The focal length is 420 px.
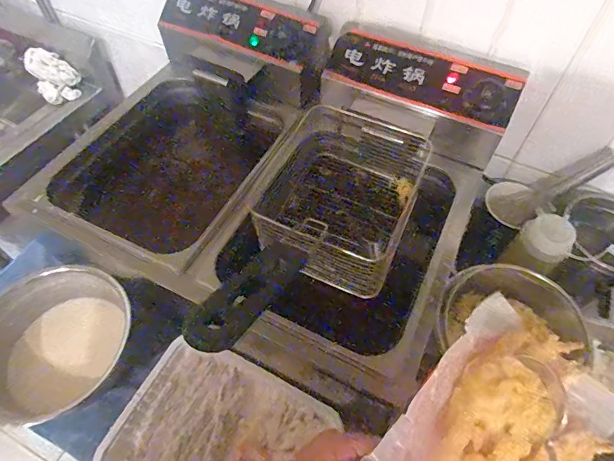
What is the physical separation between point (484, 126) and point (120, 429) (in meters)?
0.621

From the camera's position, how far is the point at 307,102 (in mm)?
668

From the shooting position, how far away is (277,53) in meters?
0.643

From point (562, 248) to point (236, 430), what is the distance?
0.507 metres

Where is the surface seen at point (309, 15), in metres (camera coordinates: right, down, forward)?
(0.004, -0.331, 0.622)

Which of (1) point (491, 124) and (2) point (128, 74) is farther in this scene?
(2) point (128, 74)

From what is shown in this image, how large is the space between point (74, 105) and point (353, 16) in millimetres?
721

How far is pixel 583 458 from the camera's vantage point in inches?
13.80

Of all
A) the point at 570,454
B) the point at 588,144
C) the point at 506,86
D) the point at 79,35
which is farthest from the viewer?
the point at 79,35

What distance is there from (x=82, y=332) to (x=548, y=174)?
0.746 meters

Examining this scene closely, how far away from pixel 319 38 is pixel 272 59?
0.264ft

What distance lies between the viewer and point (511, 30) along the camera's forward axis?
53.9cm

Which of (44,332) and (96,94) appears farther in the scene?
(96,94)

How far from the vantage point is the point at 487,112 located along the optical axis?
22.06 inches

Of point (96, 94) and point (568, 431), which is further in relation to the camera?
point (96, 94)

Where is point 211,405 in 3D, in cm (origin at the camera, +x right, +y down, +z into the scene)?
(-12.8, 23.2, 58.0)

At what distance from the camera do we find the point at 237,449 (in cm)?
56.2

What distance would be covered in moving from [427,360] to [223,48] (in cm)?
57.3

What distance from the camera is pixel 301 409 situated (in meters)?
0.589

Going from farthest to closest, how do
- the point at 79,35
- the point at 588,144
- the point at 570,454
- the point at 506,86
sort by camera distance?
the point at 79,35 > the point at 588,144 > the point at 506,86 > the point at 570,454

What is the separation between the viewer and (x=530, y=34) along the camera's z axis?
1.748 ft

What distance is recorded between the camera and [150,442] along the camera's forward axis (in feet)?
1.794

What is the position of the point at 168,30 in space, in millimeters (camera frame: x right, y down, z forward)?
(-233, -340, 691)
